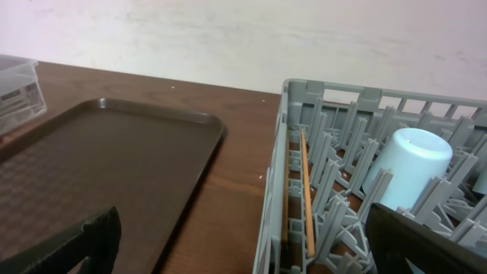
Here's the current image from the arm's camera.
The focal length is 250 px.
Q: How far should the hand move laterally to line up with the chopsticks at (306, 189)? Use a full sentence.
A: In the left-right direction, the chopsticks at (306, 189) is displaced from the claw by 82 millimeters right.
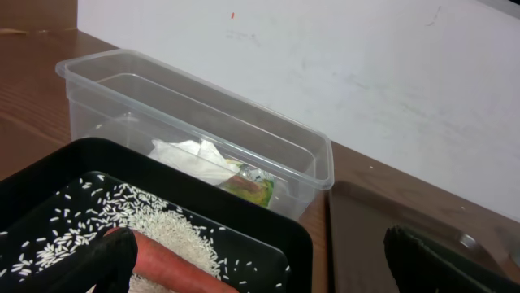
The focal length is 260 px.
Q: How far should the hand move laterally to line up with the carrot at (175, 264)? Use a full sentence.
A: In the left-right direction, the carrot at (175, 264) is displaced from the claw by 70 millimeters left.
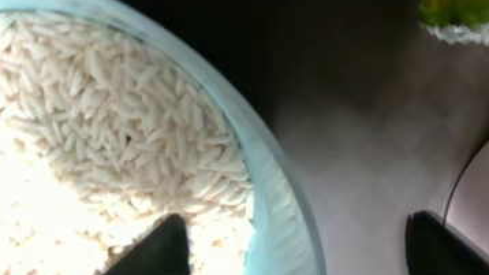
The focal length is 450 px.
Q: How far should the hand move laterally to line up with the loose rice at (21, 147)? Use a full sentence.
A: In the left-right direction, the loose rice at (21, 147) is displaced from the claw by 60 millimeters left.
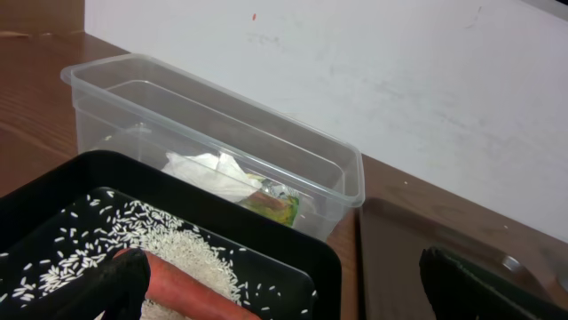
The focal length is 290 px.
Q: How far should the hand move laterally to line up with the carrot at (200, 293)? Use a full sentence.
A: In the left-right direction, the carrot at (200, 293) is displaced from the claw by 64 millimeters left.
